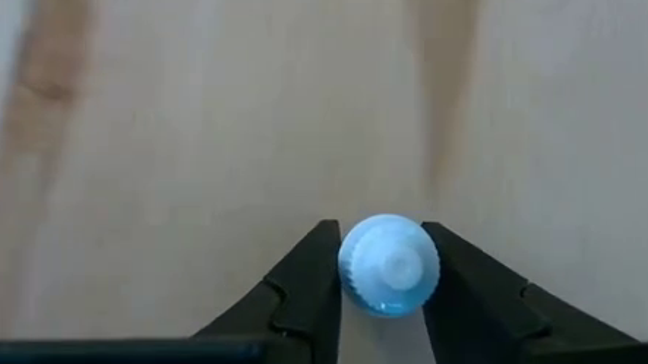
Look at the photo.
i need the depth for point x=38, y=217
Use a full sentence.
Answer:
Point x=38, y=217 is at a depth of 0.11 m.
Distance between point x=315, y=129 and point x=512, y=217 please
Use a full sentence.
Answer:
Point x=512, y=217 lies at a distance from point x=315, y=129 of about 0.06 m.
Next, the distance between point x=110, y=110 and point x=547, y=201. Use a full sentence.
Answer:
Measured point to point, point x=110, y=110 and point x=547, y=201 are 0.12 m apart.
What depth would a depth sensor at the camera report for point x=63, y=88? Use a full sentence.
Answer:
Measured from the camera, point x=63, y=88 is 0.12 m away.
